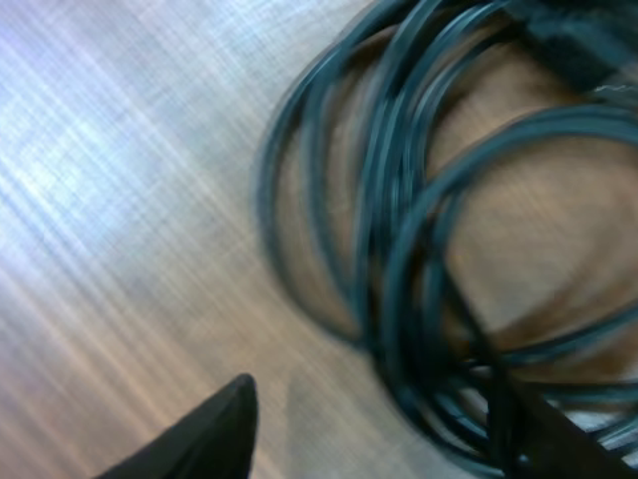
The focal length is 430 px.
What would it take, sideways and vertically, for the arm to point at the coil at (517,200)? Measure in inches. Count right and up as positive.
[1.4, 1.4]
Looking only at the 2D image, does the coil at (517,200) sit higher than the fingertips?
yes
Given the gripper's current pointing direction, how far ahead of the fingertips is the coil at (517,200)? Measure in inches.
1.3
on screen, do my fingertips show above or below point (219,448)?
above
